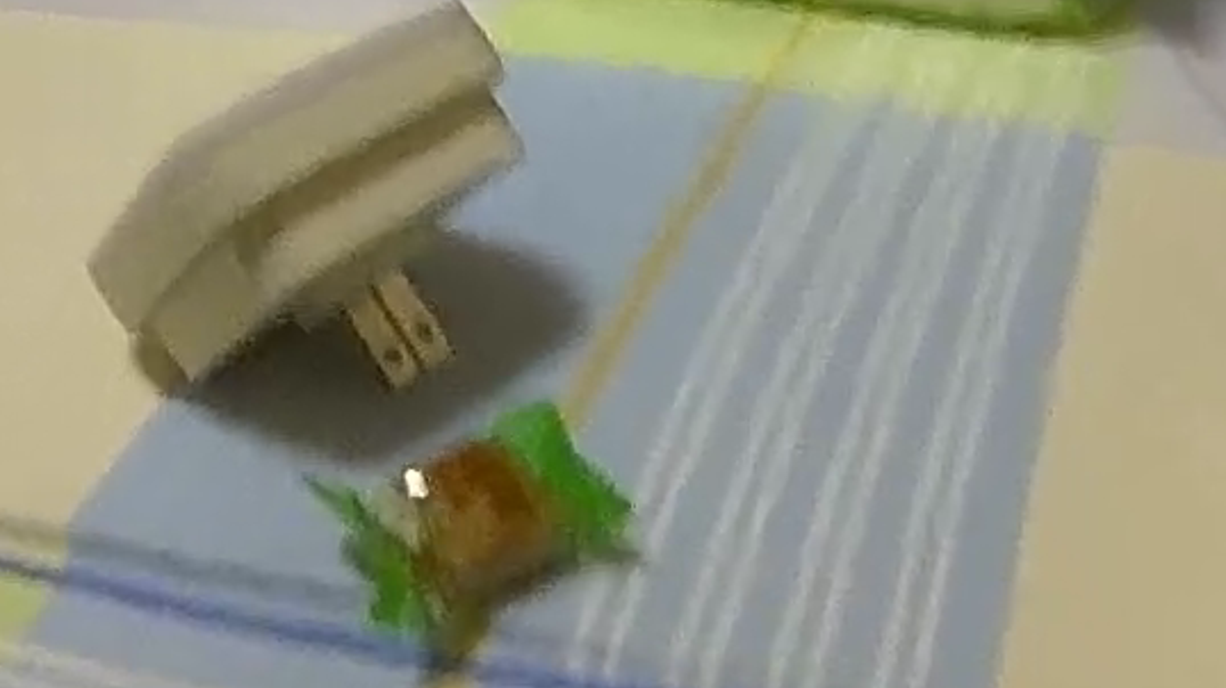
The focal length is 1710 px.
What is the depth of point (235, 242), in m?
0.246
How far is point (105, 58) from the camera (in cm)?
37.4
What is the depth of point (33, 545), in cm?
25.9
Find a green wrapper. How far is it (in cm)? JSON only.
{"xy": [486, 518], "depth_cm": 24.6}
